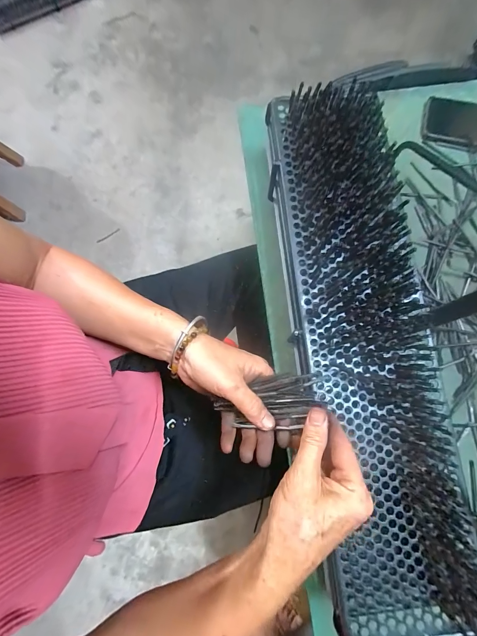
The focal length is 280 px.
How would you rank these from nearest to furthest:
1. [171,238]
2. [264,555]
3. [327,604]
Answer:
[264,555]
[327,604]
[171,238]

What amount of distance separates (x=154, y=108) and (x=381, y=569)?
1618 mm

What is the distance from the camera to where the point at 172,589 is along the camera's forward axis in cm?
24.0

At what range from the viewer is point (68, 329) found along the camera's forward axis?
280mm

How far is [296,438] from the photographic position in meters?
0.26

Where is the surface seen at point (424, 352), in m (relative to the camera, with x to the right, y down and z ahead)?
(0.199, 0.038, 0.289)

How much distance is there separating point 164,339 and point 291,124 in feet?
1.03

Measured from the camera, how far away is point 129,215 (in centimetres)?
116.1

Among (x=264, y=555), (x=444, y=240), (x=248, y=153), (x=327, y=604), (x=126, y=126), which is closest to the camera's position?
(x=264, y=555)

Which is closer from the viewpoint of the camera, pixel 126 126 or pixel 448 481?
pixel 448 481

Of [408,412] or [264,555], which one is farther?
[408,412]

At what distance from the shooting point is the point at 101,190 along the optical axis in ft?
3.94

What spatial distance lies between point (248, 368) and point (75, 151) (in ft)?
4.56

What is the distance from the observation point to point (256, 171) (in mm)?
461

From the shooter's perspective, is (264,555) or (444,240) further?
(444,240)

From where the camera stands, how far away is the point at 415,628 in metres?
0.24

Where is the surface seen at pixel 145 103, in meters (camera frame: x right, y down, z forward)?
(-0.390, -0.915, 1.299)

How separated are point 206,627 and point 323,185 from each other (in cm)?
42.4

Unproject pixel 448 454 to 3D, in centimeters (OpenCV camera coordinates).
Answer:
(21.2, 13.9, 26.6)

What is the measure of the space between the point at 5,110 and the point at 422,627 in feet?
6.68

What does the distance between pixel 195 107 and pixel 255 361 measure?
4.468ft

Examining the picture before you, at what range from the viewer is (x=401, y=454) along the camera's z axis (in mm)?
274

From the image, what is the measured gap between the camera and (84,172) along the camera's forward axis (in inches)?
47.95
